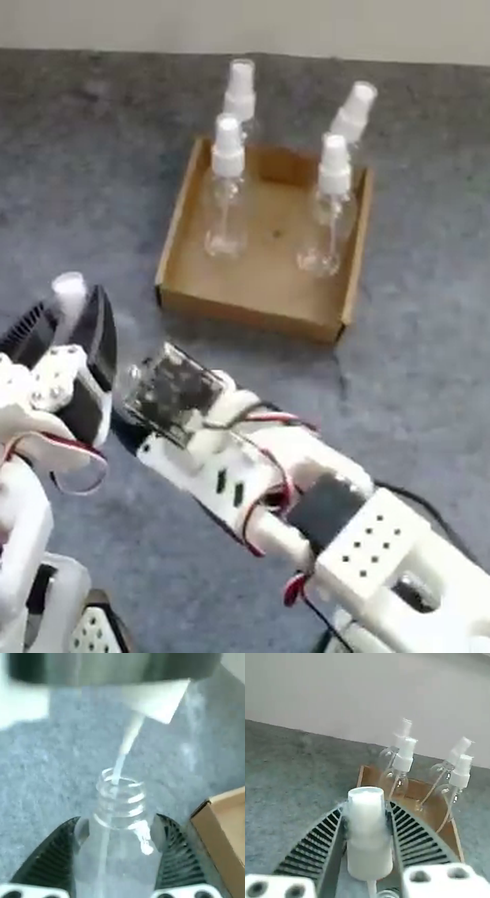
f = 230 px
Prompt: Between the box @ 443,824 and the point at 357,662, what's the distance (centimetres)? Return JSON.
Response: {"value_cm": 31.7}

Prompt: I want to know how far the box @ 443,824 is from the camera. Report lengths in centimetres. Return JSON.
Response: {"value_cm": 34.0}

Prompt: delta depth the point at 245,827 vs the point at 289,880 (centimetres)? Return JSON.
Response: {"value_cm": 21.6}

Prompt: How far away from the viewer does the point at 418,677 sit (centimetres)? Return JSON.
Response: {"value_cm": 44.6}

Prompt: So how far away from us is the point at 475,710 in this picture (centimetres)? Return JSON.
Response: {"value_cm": 50.0}

